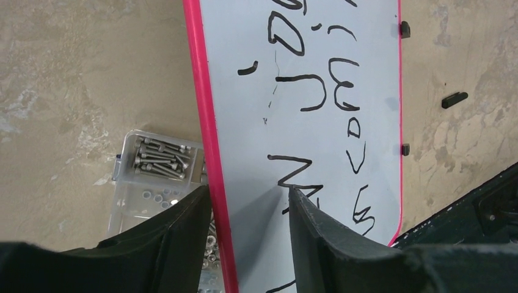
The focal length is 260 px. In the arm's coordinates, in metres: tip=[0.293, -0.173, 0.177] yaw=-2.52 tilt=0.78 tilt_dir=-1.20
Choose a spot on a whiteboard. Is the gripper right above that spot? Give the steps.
Whiteboard: pixel (299, 100)
Spot straight below the gripper: (248, 191)
Gap right in the image ≈ 0.036 m
Gap up in the image ≈ 0.053 m
Image right, in the arm's axes = (cos(yaw), sin(yaw)) = (cos(-2.52), sin(-2.52)) = (-0.813, -0.582)
Image up, in the arm's axes = (-sin(yaw), cos(yaw)) = (0.582, -0.813)
Move = gap right * image right + gap up * image up = 0.036 * (-0.813, -0.582) + 0.053 * (0.582, -0.813) = (0.002, -0.064) m
Target = tip + move = (0.293, -0.173) + (0.002, -0.064) = (0.295, -0.237) m
Distance to move = sqrt(0.002^2 + (-0.064)^2) = 0.064 m
Lined up (within 0.02 m)? 0.064 >= 0.02, so no
